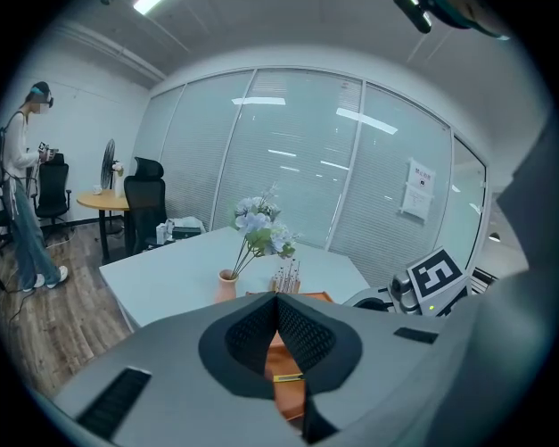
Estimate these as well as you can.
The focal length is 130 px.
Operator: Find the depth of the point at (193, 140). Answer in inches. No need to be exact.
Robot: 49
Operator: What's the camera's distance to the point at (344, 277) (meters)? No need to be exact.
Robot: 0.70
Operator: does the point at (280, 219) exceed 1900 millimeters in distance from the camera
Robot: No
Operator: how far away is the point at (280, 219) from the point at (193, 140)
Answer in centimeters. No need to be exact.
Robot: 136
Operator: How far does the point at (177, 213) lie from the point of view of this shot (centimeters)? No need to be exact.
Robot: 141
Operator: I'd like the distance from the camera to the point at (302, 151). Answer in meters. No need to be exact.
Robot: 1.03
